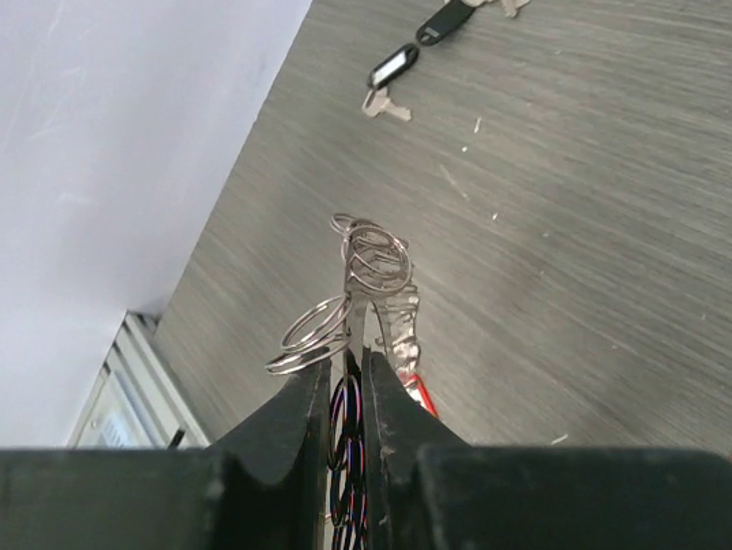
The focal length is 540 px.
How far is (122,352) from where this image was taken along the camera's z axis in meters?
0.612

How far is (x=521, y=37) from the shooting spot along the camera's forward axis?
354mm

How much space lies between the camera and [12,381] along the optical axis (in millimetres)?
574

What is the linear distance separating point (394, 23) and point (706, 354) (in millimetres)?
327

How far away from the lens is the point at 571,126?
319mm

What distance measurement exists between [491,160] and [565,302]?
0.347ft

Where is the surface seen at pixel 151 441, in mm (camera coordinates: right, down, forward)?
(-218, 170, 533)

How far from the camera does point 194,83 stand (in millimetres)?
537

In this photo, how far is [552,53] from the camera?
337mm

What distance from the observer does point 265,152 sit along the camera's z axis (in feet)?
1.672

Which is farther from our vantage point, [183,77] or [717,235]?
[183,77]

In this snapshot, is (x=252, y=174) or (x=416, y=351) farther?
(x=252, y=174)

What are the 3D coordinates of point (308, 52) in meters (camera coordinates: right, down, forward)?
(-0.053, -0.203, 0.496)

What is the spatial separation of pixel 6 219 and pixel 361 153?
1.125 ft

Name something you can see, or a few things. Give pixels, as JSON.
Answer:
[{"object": "ring", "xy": [374, 285]}]

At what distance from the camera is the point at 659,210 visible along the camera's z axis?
0.917ft

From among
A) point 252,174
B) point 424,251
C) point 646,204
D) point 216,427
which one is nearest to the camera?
point 646,204

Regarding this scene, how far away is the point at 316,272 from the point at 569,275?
202 mm
